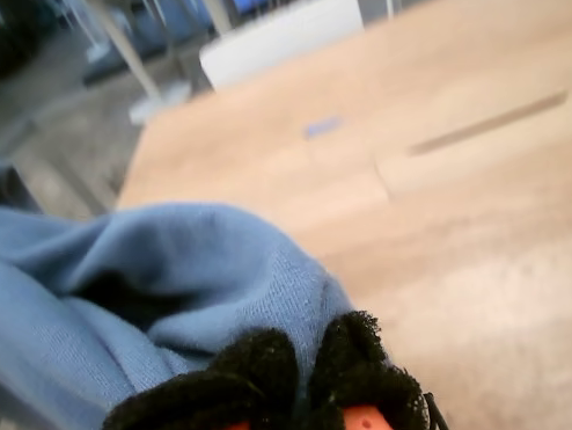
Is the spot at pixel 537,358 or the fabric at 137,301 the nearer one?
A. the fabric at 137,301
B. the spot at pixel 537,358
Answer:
A
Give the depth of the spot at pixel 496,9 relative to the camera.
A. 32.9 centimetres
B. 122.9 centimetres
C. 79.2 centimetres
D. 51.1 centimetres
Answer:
C
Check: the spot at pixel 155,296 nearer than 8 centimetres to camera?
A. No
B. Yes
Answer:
A
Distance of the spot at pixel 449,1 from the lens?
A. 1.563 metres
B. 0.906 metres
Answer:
B
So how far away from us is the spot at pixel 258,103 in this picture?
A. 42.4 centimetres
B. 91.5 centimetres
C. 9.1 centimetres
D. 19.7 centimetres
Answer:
B
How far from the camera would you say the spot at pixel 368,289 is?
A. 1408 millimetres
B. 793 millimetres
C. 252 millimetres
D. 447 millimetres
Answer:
D
